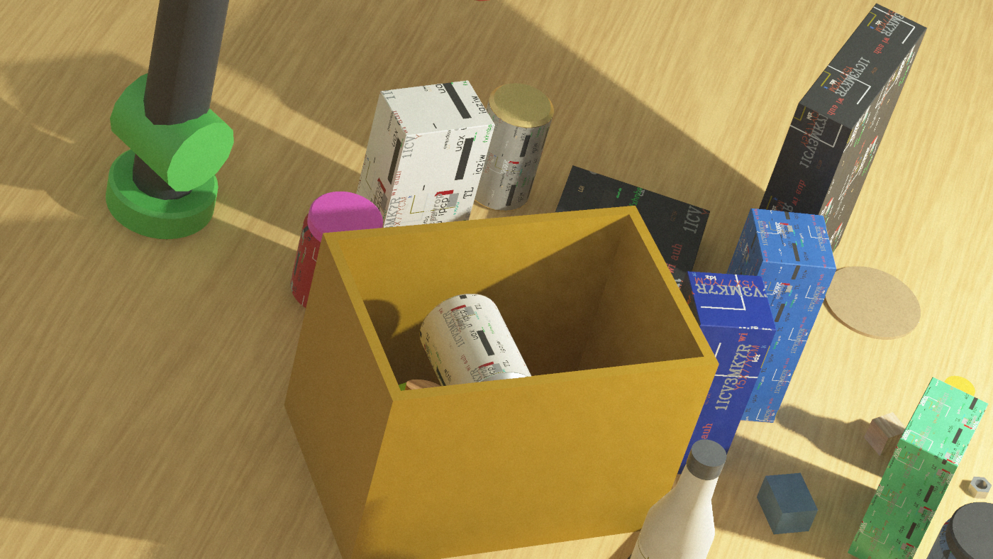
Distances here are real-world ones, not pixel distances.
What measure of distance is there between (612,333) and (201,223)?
42.5 cm

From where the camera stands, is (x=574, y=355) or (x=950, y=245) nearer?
(x=574, y=355)

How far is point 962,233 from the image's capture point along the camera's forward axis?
285.0 centimetres

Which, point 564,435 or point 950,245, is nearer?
point 564,435

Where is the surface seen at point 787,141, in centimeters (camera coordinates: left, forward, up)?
(-27.2, 249.7, 12.9)

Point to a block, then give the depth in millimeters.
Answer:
[786,503], 2465 millimeters

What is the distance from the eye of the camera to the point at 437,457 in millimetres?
2262

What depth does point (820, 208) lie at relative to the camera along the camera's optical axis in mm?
2524

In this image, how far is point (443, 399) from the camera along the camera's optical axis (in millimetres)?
2208

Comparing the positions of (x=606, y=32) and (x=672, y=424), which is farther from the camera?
(x=606, y=32)

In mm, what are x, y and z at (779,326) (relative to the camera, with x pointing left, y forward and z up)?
(-263, 2487, -44)

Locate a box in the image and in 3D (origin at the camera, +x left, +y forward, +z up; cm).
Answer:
(918, 473), at (-37.7, 238.4, -17.3)

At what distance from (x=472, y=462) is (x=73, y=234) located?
0.52m

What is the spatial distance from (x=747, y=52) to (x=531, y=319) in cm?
64.7

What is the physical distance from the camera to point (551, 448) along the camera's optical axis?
230.7 centimetres

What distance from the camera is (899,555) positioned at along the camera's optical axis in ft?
8.04

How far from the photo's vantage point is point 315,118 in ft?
9.07

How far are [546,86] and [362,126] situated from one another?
0.23 meters

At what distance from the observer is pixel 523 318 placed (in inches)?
97.39
